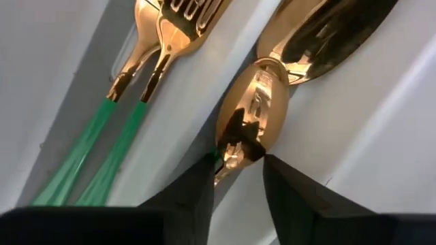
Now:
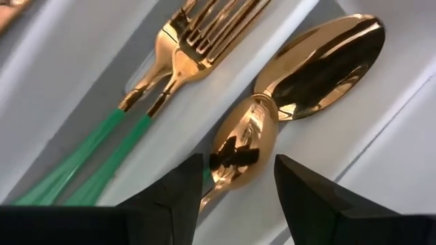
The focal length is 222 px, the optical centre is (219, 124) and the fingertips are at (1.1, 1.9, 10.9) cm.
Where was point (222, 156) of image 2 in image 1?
[229, 132]
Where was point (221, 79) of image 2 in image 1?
[217, 47]
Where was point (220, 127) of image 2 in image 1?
[225, 102]
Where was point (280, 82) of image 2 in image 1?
[289, 40]
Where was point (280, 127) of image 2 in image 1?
[291, 92]
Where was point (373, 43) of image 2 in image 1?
out of view
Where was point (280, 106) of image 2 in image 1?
[290, 68]
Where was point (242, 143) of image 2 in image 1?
[250, 115]
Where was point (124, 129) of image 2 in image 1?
[119, 120]
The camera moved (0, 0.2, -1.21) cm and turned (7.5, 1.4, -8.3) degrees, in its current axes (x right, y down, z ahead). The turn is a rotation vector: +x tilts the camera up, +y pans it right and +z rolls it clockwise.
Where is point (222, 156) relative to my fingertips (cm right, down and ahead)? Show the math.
In image 1: (229, 132)
Lens distortion: small
Corrected for the turn = (229, 132) rotated by (-7.5, -1.4, 8.3) degrees = (220, 162)
Shift in y = 162 - 156 = 6 px, too small to triangulate
Estimated depth ≈ 10.7 cm
Right of the camera = (x - centre x) × depth / focal length = (222 - 219) × 10.7 / 222 = 0.1 cm
Down from the camera = (y - centre y) × depth / focal length = (156 - 124) × 10.7 / 222 = 1.5 cm
From the fingertips = (right, down, depth) - fingertips = (0.1, 1.5, 10.7) - (1.1, 1.9, 10.9) = (-1.0, -0.4, -0.2) cm
Between the fingers? yes
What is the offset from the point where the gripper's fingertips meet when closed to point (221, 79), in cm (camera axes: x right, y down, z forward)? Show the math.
In image 1: (217, 47)
Lens distortion: small
Corrected for the turn = (217, 47) rotated by (-7.5, -1.4, 8.3) degrees = (220, 78)
Shift in x = 220 - 221 = -1 px, too small to triangulate
Estimated depth ≈ 10.1 cm
Right of the camera = (x - centre x) × depth / focal length = (221 - 219) × 10.1 / 222 = 0.1 cm
Down from the camera = (y - centre y) × depth / focal length = (79 - 124) × 10.1 / 222 = -2.0 cm
From the fingertips = (right, down, depth) - fingertips = (0.1, -2.0, 10.1) - (1.1, 1.9, 10.9) = (-1.0, -3.9, -0.8) cm
Between the fingers? no
